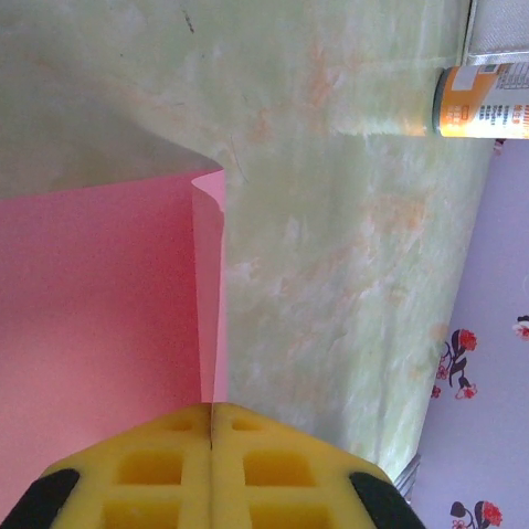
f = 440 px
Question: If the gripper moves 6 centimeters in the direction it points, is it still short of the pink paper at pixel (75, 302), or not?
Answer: no

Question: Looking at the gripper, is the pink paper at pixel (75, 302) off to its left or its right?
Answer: left

